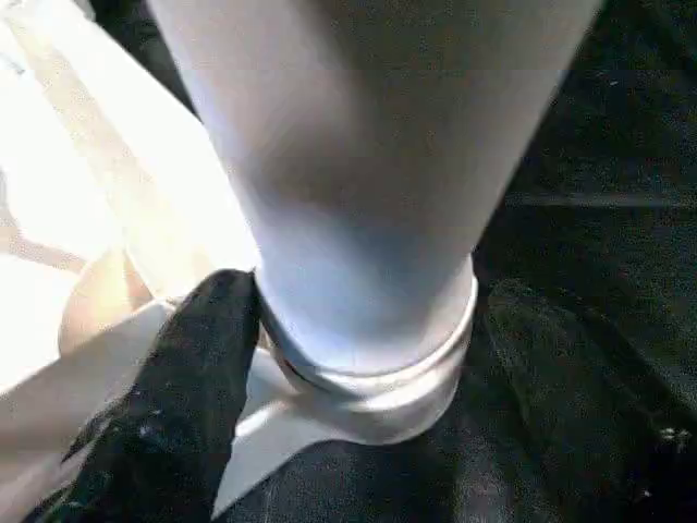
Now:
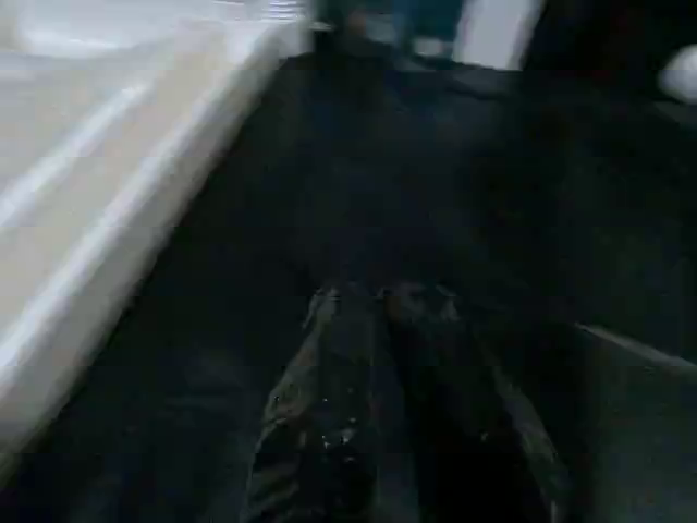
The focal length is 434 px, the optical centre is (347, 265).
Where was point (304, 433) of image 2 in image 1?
on the gripper
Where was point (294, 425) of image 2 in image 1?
on the gripper
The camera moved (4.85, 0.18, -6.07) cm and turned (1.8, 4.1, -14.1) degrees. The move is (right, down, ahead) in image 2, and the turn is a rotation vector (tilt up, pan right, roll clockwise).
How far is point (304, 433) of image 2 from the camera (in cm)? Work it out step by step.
Match in image 1: it moves with the camera, so can't triangulate
Estimated depth ≈ 6.9 cm
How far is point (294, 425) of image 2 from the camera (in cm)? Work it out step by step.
Match in image 1: it moves with the camera, so can't triangulate
Estimated depth ≈ 7.1 cm
